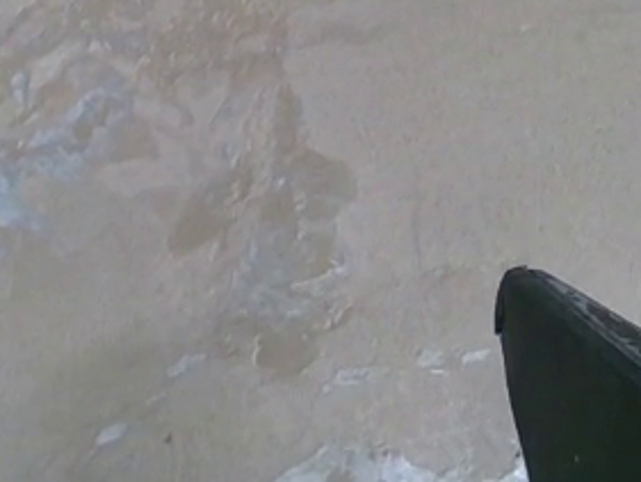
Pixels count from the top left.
Which sits in front relative to the camera, the spot at pixel (484, 60) or the spot at pixel (569, 318)? Answer: The spot at pixel (569, 318)
Please report the distance between the lens and the spot at pixel (224, 378). Answer: 22.7 cm
Compute the norm of the vector from the spot at pixel (195, 92) to the spot at pixel (290, 423). Answer: 8.8 cm
How far back from the lens is the spot at pixel (290, 423)? Answer: 22.5 cm
Please give distance of the spot at pixel (224, 378) from the spot at pixel (484, 60). Answer: 11.1 cm
How far does the spot at pixel (569, 318) sit from the spot at pixel (480, 469)? Answer: 11.1 cm
Tell me the distance from the viewpoint to the spot at pixel (480, 469). Answer: 22.6 cm
